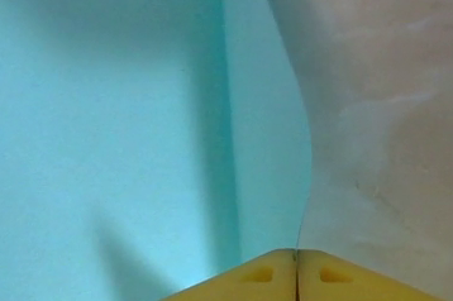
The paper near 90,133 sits 2.3 inches from the gripper's fingertips.
